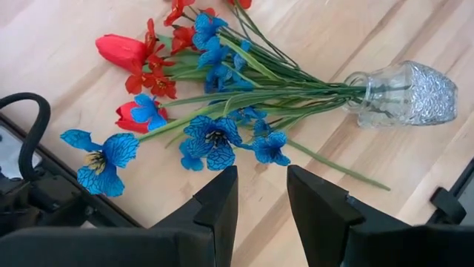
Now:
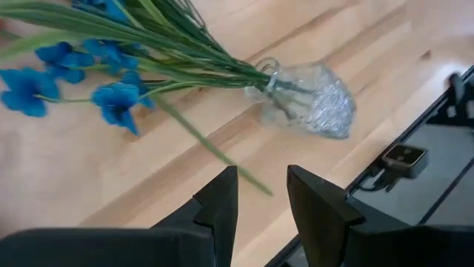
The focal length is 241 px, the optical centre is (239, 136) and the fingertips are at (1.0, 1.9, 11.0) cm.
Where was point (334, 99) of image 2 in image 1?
[431, 88]
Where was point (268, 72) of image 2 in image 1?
[358, 83]
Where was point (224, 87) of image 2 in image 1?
[327, 109]
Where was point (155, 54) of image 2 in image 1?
[270, 101]
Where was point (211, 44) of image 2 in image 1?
[305, 78]
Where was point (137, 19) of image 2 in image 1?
[254, 81]
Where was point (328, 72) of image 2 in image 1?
[417, 66]
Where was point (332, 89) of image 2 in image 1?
[427, 79]
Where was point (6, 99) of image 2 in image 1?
[183, 163]
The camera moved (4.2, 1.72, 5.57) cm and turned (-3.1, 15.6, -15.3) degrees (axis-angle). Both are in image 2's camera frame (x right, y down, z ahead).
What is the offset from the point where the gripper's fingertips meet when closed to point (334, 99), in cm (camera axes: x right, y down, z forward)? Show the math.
In image 1: (431, 88)
Lens distortion: small
Without the rotation = (431, 88) rotated by (3.1, -15.6, 15.3) degrees = (349, 120)
Shift in y = 120 - 99 = 21 px
Pixels from centre = 120 - 136 = -16 px
Depth = (focal length * move down - pixels from centre * move ahead) / shift = (241 * 1.72 - (-16) * 5.57) / 21 = (414.52 - (-89.12)) / 21 = 503.64 / 21 = 24.0 cm
Right of the camera ≈ 9.6 cm
Down from the camera ≈ -3.6 cm
Offset = (right, down, depth) - fingertips = (9.6, -3.6, 24.0) - (1.0, 1.9, 11.0) = (8.6, -5.5, 13.0) cm
Between the fingers? no
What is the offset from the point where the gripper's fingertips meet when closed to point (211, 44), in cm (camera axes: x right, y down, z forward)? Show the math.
In image 1: (305, 78)
Lens distortion: small
Without the rotation = (305, 78) rotated by (3.1, -15.6, 15.3) degrees = (253, 77)
Shift in x = 253 - 211 = 42 px
Pixels from centre = 253 - 239 = 14 px
Depth = (focal length * move right - pixels from centre * move ahead) / shift = (241 * 4.2 - 14 * 5.57) / 42 = (1012.2 - 77.98) / 42 = 934.22 / 42 = 22.2 cm
Right of the camera = (x - centre x) * depth / focal length = (211 - 239) * 22.2 / 241 = -2.6 cm
Down from the camera = (y - centre y) * depth / focal length = (44 - 136) * 22.2 / 241 = -8.5 cm
Offset = (right, down, depth) - fingertips = (-2.6, -8.5, 22.2) - (1.0, 1.9, 11.0) = (-3.6, -10.4, 11.2) cm
Between the fingers? no
